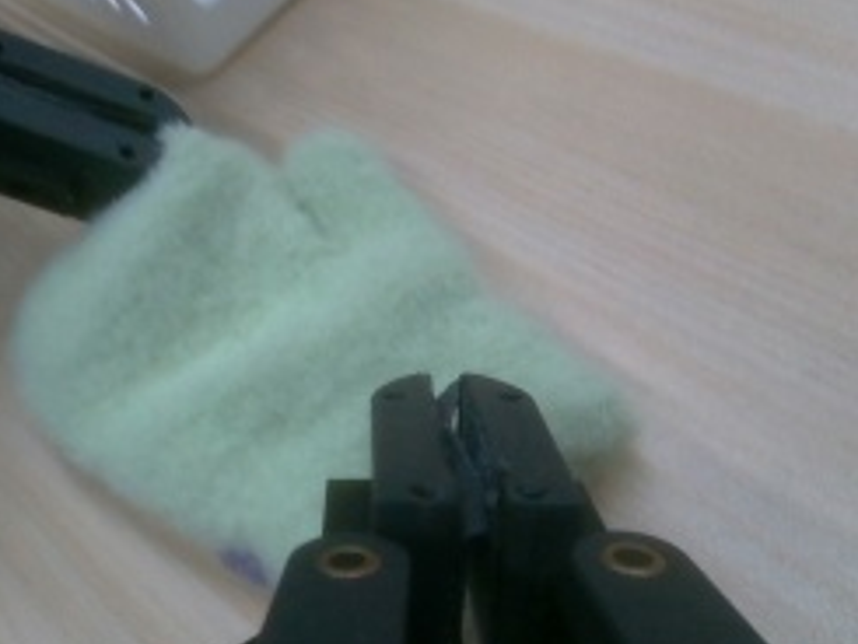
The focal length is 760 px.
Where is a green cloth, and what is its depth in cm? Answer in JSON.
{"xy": [267, 288], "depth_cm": 14.0}
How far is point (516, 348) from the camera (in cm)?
12.4
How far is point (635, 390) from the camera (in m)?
0.130
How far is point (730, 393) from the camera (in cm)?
12.6
